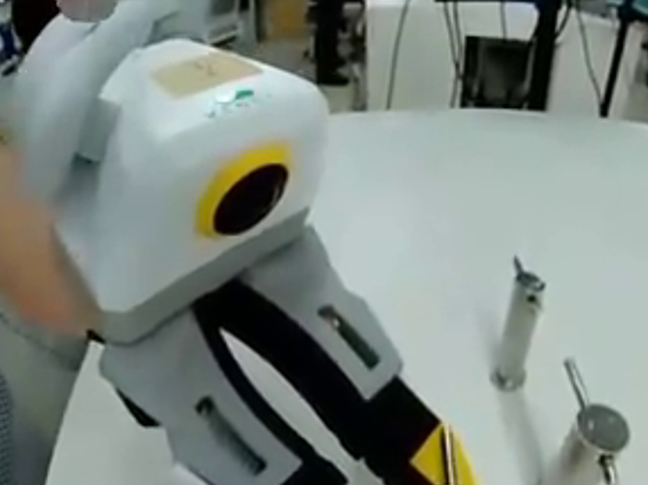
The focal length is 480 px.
From the camera, the point at (558, 200) is more distant than the point at (336, 307) by 207 mm.
From the camera, the point at (390, 298) is more distant than the point at (148, 477) by 81 mm.
From the camera, the point at (291, 21) is more distant than the point at (130, 116) by 4421 mm.
The distance from the camera to the point at (75, 146) is 99 mm.
The Euclidean distance from the point at (75, 146) to the point at (558, 200) measures 363 mm.
A string stretched from the point at (390, 298) to the point at (148, 477) would measure 167 mm.
